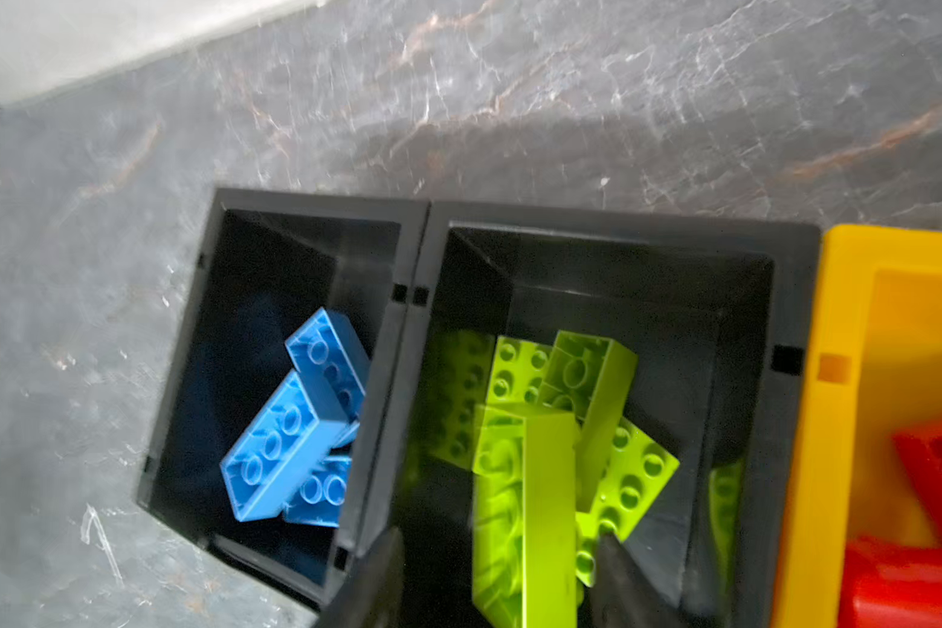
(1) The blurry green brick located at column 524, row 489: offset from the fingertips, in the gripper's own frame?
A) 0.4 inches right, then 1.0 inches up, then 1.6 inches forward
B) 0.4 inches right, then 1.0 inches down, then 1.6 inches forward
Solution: B
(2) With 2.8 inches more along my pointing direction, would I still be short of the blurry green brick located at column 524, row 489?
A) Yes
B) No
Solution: B
